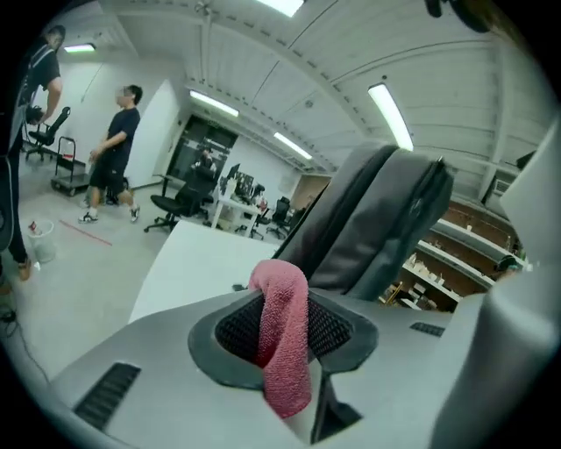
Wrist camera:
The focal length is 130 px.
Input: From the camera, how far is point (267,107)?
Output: approx. 2.48 metres
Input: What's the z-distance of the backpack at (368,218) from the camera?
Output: approx. 0.11 metres
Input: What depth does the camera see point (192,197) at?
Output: approx. 1.67 metres
